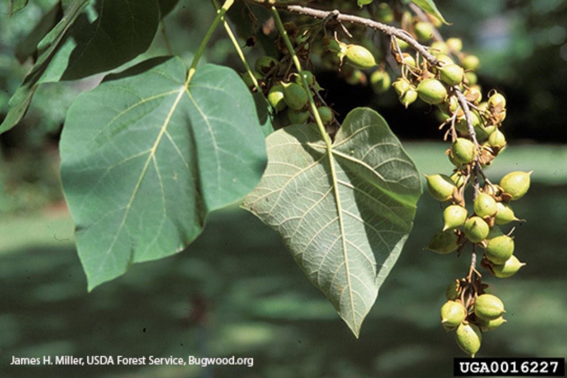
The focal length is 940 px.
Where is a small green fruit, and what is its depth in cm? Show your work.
Position in the image: (468, 338)
Edges: (464, 323), (473, 356)
Size in the image = √((473 − 464)² + (356 − 323)²) = 34 px
Physical size ≈ 3.4 cm
Distance = focal length × physical size ÷ size in the image = 940 × 3.4 ÷ 34 = 94.0 cm
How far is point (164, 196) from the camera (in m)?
0.817
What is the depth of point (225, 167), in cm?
82.8
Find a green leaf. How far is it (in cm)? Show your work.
Position in the image: (155, 161)
Edges: (77, 249), (235, 73)
Size in the image = √((235 − 77)² + (249 − 73)²) = 237 px
Physical size ≈ 20.9 cm
Distance = focal length × physical size ÷ size in the image = 940 × 20.9 ÷ 237 = 82.9 cm
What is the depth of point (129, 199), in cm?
81.4
